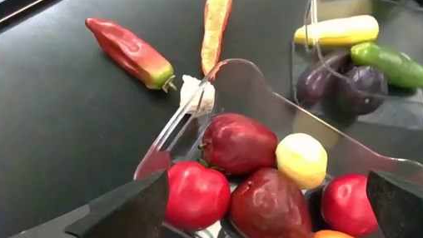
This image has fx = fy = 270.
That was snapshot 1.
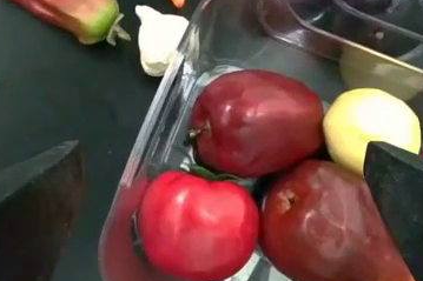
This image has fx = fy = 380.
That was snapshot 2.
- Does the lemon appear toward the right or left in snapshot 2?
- Right
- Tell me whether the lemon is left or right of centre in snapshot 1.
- Right
